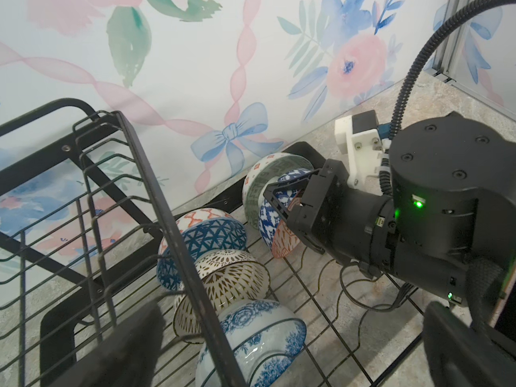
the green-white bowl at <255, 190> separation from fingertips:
26.4 centimeters.
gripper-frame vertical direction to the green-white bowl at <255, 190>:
Down.
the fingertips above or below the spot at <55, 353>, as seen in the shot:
Above.
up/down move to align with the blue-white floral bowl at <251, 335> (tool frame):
Down 14.3 centimeters.
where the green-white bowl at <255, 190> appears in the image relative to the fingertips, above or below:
Above.
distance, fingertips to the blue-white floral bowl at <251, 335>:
17.0 centimeters.
